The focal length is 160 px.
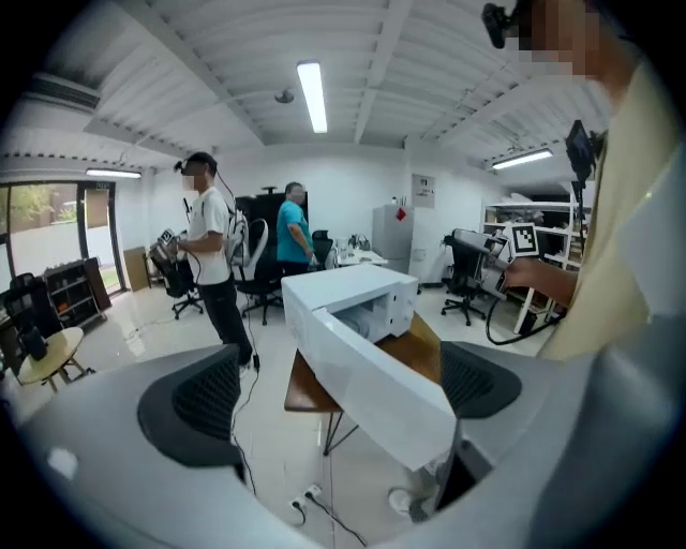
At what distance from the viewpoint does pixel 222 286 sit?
79.4cm
